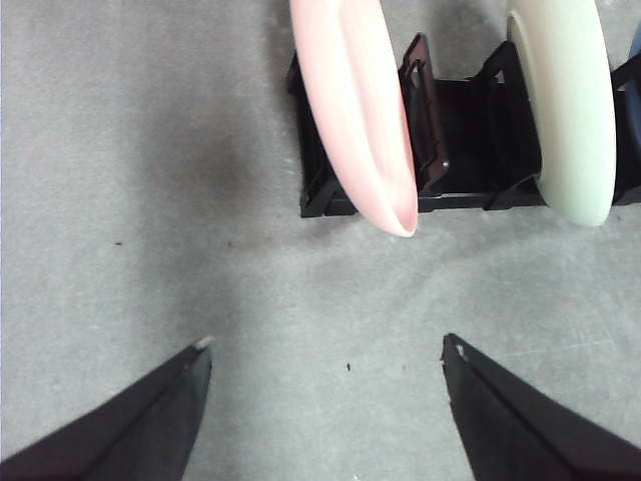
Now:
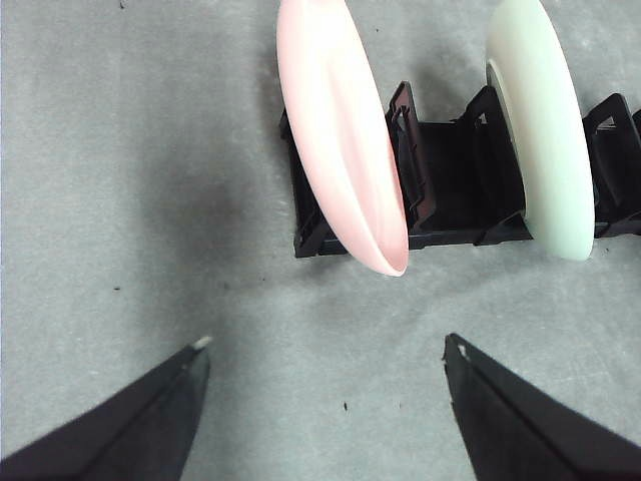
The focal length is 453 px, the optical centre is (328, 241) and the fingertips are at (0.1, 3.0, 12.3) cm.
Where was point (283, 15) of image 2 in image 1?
out of view
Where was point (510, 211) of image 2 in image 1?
[523, 175]
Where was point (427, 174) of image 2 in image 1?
[441, 133]
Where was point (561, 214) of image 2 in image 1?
[579, 177]
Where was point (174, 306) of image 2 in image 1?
[177, 263]
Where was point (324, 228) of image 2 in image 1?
[331, 188]
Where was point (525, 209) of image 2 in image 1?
[540, 172]
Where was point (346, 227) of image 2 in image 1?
[356, 183]
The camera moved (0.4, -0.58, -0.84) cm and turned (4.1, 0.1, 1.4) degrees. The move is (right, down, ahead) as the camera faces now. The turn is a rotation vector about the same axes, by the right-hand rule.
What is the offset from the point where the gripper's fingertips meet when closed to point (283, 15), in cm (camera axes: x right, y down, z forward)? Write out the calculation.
Same point in image 1: out of view, so can't triangulate
Estimated depth ~ 22.8 cm
Right of the camera = (x - centre x) * depth / focal length = (283 - 328) * 22.8 / 453 = -2.3 cm
Down from the camera = (y - centre y) * depth / focal length = (15 - 241) * 22.8 / 453 = -11.4 cm
From the fingertips = (right, down, depth) - fingertips = (-2.3, -11.4, 22.8) - (0.1, 3.0, 12.3) = (-2.4, -14.4, 10.5) cm
Would the fingertips close on that exact spot? no
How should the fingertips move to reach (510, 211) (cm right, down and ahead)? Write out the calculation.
Same point in image 1: (523, 175)
Lens distortion: small
With the camera's turn undone = (523, 175) rotated by (-4.1, -0.1, -1.4) degrees = (519, 203)
Shift in x = 519 - 510 = 9 px, too small to triangulate
Estimated depth ~ 34.7 cm
Right of the camera ~ 13.8 cm
Down from the camera ~ -2.2 cm
From the fingertips = (right, down, depth) - fingertips = (13.8, -2.2, 34.7) - (0.1, 3.0, 12.3) = (13.7, -5.2, 22.4) cm
Would the fingertips close on that exact spot? no
